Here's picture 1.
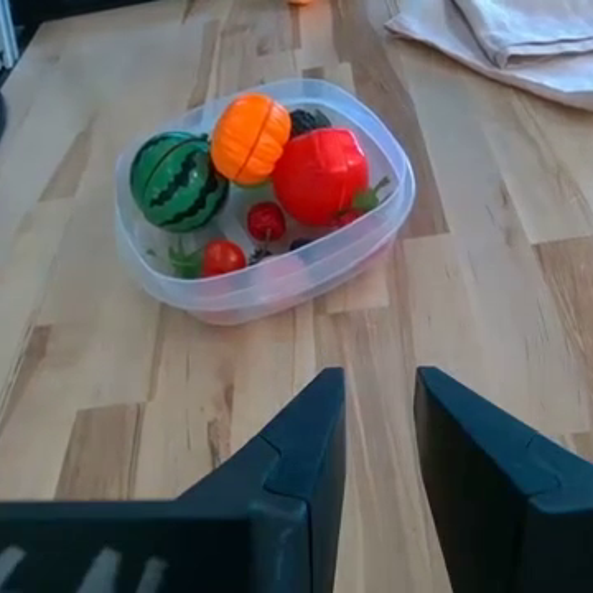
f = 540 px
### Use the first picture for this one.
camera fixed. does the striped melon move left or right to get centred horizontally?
right

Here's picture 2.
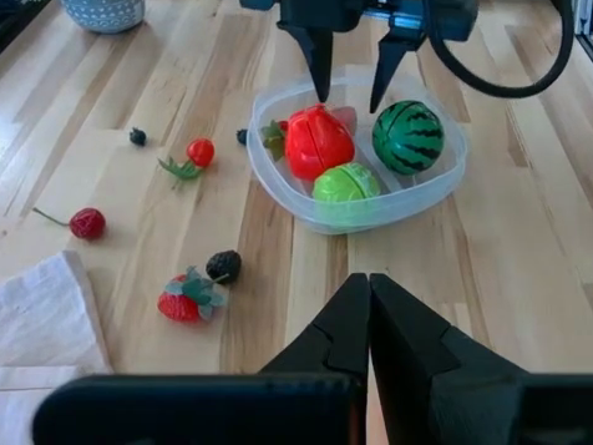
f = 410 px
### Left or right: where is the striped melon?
right

